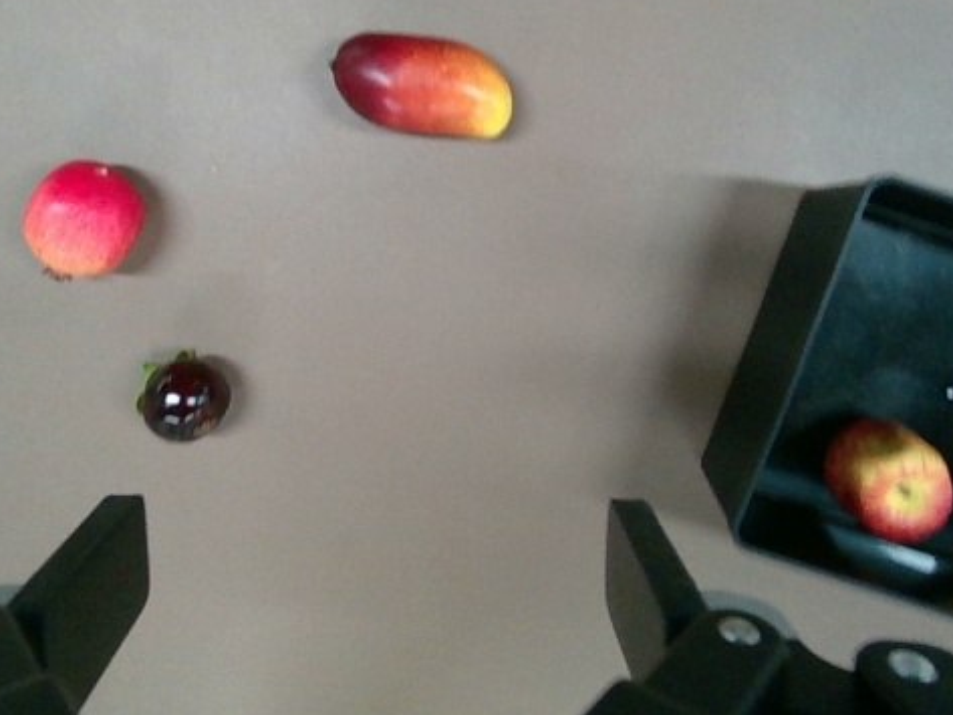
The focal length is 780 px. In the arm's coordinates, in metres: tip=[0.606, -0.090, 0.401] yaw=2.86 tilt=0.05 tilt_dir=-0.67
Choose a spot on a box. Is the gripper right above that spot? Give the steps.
Box: pixel (784, 377)
Going straight down, the gripper lands at: (440, 292)
Offset right in the image ~ 0.215 m
Offset up in the image ~ -0.045 m
Image right, in the arm's axes = (cos(yaw), sin(yaw)) = (cos(2.86), sin(2.86)) = (-0.961, 0.278)
Image up, in the arm's axes = (-sin(yaw), cos(yaw)) = (-0.278, -0.961)
Move = offset right * image right + offset up * image up = 0.215 * (-0.961, 0.278) + (-0.045) * (-0.278, -0.961) = (-0.194, 0.103) m
Goal = tip + move = (0.606, -0.090) + (-0.194, 0.103) = (0.412, 0.013) m
Length of the move = sqrt((-0.194)**2 + 0.103**2) = 0.220 m
Lined up (within 0.02 m)? 0.220 >= 0.02, so no
